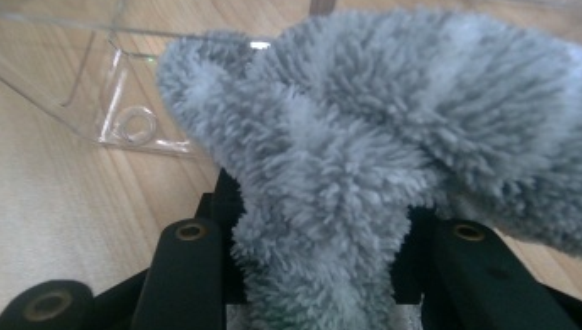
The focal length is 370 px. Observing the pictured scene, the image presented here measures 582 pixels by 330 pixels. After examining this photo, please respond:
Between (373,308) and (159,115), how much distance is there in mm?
114

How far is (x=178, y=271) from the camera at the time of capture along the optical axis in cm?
6.1

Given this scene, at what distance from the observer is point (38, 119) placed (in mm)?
146

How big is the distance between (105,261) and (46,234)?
25mm

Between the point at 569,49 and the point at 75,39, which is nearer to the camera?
the point at 569,49

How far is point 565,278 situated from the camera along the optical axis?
0.407 ft

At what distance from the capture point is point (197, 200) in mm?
140

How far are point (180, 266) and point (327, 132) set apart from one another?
0.037 metres

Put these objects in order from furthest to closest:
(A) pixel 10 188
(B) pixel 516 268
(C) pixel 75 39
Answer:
(C) pixel 75 39
(A) pixel 10 188
(B) pixel 516 268

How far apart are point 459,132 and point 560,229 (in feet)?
0.086

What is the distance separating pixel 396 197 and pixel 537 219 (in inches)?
1.12

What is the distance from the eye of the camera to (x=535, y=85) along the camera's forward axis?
0.074 meters

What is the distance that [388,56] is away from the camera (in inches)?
2.98

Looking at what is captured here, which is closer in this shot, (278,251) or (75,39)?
(278,251)

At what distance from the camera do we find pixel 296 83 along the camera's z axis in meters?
0.078

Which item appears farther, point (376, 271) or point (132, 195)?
point (132, 195)

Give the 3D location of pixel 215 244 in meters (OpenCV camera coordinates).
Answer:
(-0.014, 0.015, 0.069)

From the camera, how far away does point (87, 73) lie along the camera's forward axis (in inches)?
6.02

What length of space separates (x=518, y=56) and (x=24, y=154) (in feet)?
0.548

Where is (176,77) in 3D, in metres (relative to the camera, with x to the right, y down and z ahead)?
(-0.028, -0.022, 0.089)

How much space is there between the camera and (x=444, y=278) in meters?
0.067

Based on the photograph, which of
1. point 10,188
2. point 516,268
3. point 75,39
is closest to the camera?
point 516,268

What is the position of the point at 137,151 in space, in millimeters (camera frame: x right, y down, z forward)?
(-61, -5, 144)
